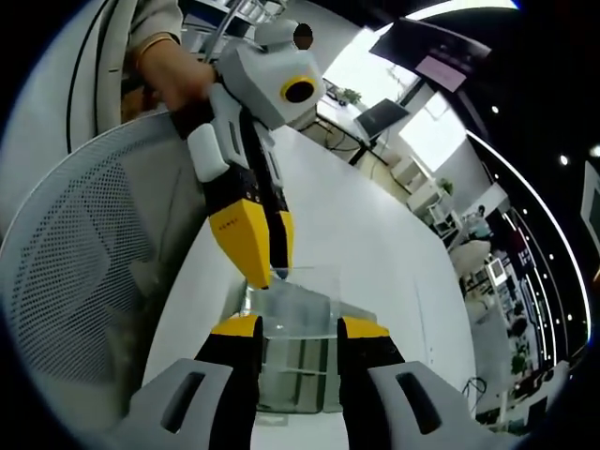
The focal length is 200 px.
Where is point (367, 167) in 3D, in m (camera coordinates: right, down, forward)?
(1.265, -1.186, 3.507)

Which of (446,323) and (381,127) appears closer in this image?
(446,323)

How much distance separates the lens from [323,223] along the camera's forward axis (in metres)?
0.436

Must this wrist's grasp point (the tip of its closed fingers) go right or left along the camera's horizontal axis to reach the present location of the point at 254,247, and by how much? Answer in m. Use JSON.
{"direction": "left", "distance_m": 0.028}

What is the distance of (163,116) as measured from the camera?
15.0cm

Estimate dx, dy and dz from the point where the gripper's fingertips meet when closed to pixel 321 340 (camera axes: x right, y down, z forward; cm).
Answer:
(2.3, 8.4, 10.5)

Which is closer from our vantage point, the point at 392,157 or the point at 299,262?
the point at 299,262

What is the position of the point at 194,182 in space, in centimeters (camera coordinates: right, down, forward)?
(-15.2, -6.8, 25.1)

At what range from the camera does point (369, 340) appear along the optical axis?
0.247 ft

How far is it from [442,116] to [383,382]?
223.06 inches

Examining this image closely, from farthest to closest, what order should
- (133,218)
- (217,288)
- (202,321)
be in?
(217,288) → (202,321) → (133,218)

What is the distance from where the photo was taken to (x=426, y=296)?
51.5 cm

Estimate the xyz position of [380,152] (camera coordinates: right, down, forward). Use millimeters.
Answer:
(1970, -1914, 4378)

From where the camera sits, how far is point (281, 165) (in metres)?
0.484

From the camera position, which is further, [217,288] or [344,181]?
[344,181]

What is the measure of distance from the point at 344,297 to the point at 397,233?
0.414 metres

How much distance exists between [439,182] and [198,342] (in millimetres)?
4533

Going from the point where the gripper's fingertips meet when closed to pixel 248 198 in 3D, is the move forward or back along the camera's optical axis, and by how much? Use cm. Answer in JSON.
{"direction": "back", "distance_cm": 2.6}

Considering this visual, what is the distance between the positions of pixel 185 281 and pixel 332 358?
21.2 cm

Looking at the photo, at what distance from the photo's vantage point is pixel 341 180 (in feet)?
2.065

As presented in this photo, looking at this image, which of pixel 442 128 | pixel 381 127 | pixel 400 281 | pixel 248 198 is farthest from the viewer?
pixel 442 128

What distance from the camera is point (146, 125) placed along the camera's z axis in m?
0.135

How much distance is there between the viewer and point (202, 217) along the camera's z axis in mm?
293

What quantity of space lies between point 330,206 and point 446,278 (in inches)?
27.97

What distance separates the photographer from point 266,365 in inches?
7.95

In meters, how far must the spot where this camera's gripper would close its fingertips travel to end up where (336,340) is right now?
0.153

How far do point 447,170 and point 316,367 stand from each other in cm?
587.6
